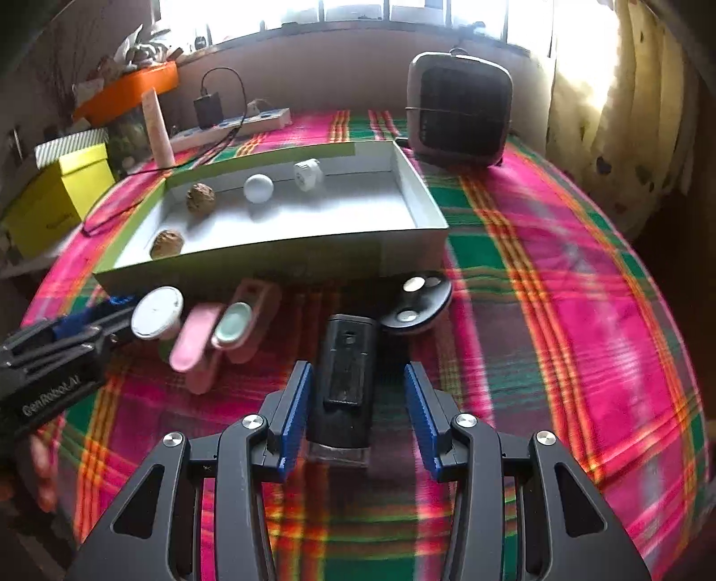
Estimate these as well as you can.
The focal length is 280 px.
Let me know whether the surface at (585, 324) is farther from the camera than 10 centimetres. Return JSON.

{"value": true}

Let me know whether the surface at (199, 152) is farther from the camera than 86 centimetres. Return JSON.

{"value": false}

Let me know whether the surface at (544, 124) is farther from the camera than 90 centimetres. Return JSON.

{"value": false}

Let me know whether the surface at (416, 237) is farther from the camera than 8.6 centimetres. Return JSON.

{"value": true}

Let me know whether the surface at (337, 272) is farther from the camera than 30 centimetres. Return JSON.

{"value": false}

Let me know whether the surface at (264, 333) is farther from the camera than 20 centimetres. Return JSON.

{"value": false}

